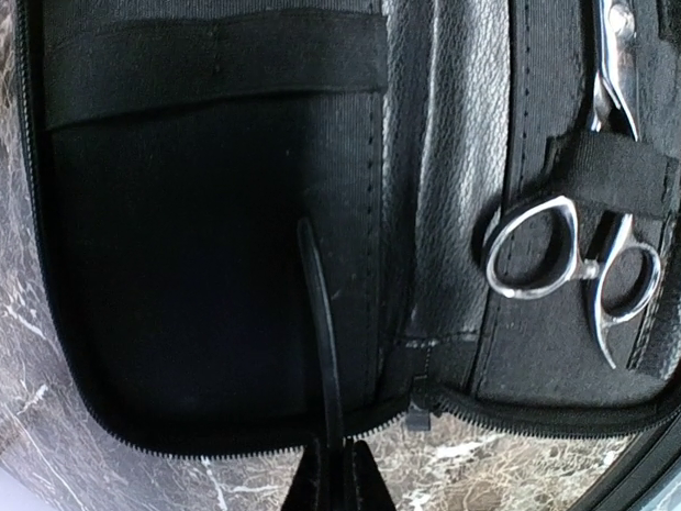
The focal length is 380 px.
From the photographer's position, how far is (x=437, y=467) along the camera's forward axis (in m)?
0.139

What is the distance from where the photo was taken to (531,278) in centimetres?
9.3

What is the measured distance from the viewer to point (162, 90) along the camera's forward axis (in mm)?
75

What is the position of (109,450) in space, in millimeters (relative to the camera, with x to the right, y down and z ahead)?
(-155, 132, 197)

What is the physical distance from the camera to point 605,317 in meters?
0.087

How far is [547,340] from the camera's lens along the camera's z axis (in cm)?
10.0

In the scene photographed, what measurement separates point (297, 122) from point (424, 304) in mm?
58

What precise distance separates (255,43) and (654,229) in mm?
111

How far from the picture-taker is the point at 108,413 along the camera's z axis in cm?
9.7

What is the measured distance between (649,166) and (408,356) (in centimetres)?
8.5

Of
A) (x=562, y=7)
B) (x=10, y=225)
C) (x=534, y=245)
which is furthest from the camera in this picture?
(x=10, y=225)

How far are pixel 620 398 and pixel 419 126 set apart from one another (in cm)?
11.4

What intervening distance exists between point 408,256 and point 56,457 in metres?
0.363

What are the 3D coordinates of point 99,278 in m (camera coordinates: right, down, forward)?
(-0.065, 0.006, 0.087)

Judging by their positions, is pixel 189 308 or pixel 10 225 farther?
pixel 10 225

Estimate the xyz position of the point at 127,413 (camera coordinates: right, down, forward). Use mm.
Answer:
(-68, 51, 100)

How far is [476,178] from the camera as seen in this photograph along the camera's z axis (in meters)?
0.088

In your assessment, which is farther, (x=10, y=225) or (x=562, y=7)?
(x=10, y=225)

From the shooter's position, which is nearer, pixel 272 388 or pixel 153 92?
pixel 153 92

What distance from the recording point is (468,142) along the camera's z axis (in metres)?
0.085

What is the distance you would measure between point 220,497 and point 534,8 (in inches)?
10.34

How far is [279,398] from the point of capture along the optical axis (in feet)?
0.332

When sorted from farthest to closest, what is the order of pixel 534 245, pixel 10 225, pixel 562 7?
pixel 10 225 > pixel 534 245 > pixel 562 7
